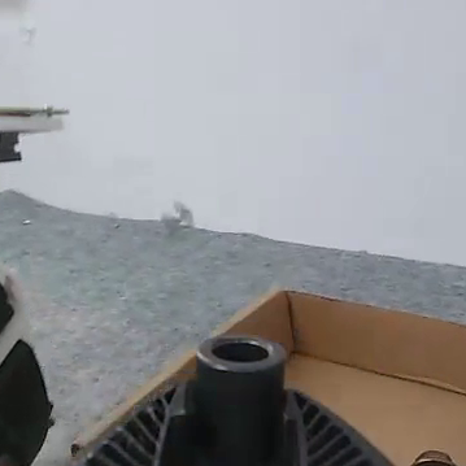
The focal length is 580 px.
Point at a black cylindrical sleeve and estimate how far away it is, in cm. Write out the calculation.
Location: (235, 438)
Edges: (199, 429), (283, 429)
Apparent size = 283 - 199 = 84 px
Physical size ≈ 1.6 cm
Distance from the camera = focal length * physical size / apparent size = 580 * 1.6 / 84 = 11.0 cm
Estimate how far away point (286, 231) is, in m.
0.489
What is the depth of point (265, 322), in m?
0.302
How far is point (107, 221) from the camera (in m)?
0.581
